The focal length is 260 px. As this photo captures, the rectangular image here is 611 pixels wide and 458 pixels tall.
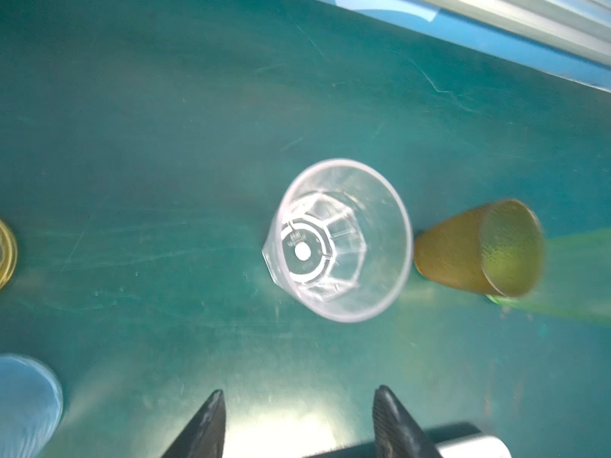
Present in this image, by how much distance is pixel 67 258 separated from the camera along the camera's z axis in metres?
0.170

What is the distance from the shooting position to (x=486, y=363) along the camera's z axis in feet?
0.920

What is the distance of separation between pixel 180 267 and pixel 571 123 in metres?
0.533

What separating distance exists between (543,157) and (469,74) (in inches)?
5.80

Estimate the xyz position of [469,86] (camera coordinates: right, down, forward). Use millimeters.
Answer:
(194, -156, 324)

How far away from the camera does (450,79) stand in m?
0.314

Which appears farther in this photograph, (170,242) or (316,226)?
(316,226)

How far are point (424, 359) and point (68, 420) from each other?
29.5cm

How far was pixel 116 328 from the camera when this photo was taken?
173 mm

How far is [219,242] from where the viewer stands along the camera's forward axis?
205 mm

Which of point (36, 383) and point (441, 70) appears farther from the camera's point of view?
point (441, 70)

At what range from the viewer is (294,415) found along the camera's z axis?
0.204 meters

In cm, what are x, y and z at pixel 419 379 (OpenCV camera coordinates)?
(11.4, 14.2, 24.9)

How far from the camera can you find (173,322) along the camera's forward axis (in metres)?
0.185

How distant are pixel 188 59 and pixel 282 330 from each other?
22.3cm

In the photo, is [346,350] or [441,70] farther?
[441,70]

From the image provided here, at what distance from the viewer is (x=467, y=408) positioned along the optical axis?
0.867 feet
